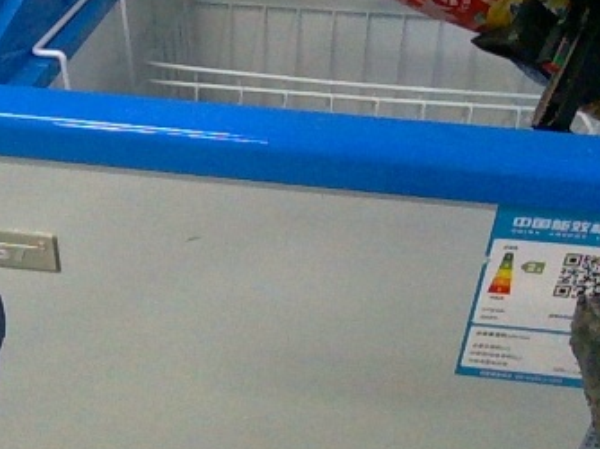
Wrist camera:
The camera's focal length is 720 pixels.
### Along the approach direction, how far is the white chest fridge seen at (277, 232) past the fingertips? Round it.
About 0.20 m along the axis.

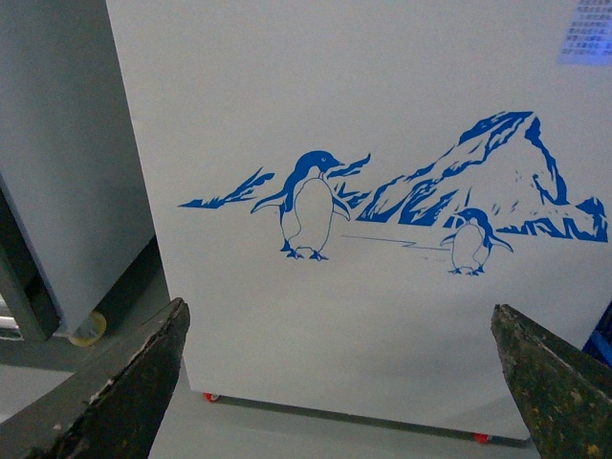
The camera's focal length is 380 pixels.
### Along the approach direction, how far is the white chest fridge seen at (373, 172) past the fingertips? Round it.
About 0.25 m along the axis.

